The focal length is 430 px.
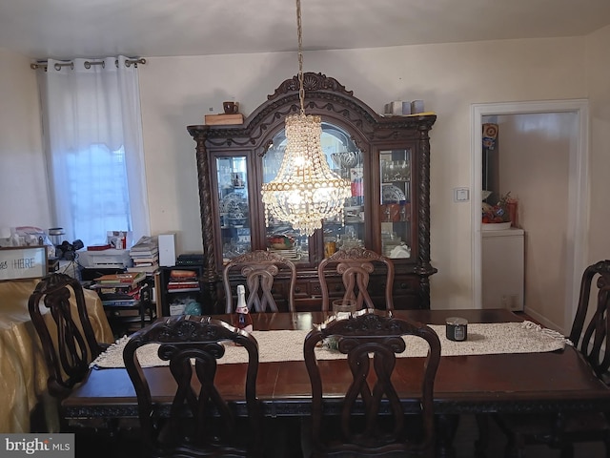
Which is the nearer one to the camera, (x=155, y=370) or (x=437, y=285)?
(x=155, y=370)

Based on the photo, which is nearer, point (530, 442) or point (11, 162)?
point (530, 442)

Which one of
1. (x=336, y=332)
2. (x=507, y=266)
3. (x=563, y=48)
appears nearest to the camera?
(x=336, y=332)

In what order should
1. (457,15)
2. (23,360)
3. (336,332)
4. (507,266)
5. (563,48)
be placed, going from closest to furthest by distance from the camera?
(336,332) < (23,360) < (457,15) < (563,48) < (507,266)

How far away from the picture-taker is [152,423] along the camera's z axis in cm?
148

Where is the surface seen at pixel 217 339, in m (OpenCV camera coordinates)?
(-0.28, 0.35, 1.35)

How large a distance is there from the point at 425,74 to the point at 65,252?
302cm

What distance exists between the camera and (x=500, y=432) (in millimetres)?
2098

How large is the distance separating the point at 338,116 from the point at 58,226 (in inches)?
92.8

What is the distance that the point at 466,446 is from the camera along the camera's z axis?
2033 mm

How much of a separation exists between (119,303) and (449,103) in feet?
9.48

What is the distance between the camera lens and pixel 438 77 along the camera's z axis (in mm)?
3318

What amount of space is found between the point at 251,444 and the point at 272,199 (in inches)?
39.1

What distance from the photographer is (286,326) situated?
2219 millimetres

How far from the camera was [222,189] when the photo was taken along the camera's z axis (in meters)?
3.13

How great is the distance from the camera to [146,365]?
5.85 feet

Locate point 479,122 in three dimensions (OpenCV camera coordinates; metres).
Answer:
(1.36, -0.83, 3.33)

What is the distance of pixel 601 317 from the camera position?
1964 millimetres

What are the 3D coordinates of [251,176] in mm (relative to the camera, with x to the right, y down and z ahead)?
(-388, -381, 3076)

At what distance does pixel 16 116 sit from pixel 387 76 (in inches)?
109

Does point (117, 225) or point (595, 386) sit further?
point (117, 225)

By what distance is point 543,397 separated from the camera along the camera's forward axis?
146 centimetres

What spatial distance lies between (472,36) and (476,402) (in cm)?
268
